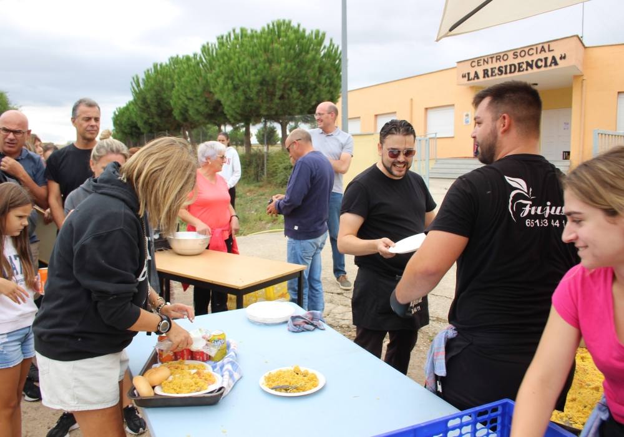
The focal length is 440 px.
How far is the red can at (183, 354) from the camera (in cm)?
181.5
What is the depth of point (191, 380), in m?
1.532
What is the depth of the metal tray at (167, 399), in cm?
146.9
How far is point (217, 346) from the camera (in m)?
1.843
